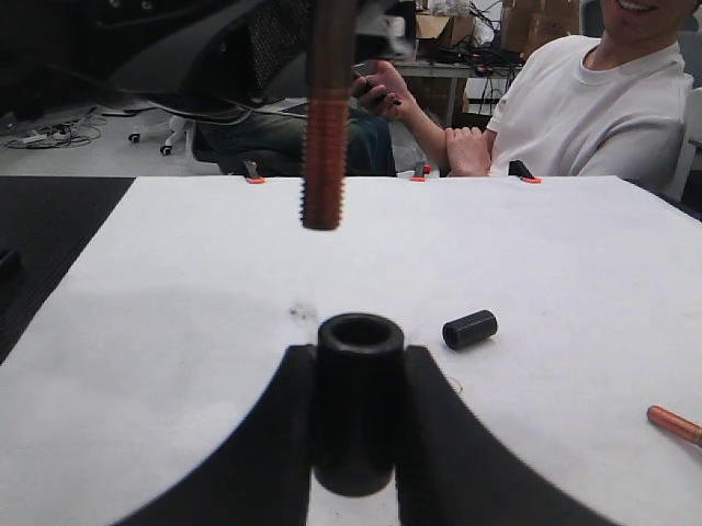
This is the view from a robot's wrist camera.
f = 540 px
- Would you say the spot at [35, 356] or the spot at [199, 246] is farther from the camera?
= spot at [199, 246]
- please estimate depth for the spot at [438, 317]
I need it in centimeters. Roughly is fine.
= 37
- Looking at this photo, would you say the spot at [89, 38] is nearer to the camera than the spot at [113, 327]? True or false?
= true
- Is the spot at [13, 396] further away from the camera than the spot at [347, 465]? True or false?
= true
